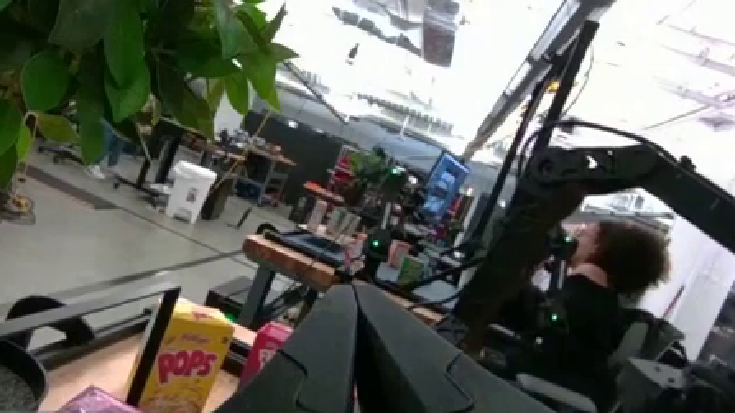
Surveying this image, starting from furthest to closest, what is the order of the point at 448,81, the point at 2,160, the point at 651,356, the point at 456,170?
the point at 448,81 > the point at 456,170 > the point at 651,356 > the point at 2,160

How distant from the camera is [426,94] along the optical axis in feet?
16.285

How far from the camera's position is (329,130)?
5.196 m

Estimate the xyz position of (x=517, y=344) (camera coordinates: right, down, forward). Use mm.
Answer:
(550, 515, 2037)

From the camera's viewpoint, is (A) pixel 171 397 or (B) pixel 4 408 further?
(A) pixel 171 397

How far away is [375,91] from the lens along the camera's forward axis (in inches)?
198.18

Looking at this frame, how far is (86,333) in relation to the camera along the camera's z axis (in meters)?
0.573

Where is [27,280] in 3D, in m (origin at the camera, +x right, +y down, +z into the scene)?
(-1.859, 0.403, 2.707)

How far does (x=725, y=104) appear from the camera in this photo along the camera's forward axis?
3.882 metres

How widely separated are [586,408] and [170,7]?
1.978m

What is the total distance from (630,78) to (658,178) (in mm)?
3959

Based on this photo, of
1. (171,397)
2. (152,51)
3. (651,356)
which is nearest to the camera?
(152,51)

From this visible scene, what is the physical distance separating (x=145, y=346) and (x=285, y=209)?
16.761 feet

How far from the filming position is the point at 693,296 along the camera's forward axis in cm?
361.4

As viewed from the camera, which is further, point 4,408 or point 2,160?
point 4,408

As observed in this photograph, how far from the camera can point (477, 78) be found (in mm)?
4888

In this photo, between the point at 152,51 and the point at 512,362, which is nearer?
the point at 152,51

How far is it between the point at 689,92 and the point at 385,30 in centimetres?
241.9

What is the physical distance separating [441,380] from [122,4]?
223 millimetres

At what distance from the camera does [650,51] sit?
3811 millimetres

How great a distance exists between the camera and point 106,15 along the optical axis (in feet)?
0.706

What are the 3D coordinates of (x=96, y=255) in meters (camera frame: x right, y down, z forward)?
(-1.905, 0.345, 3.546)
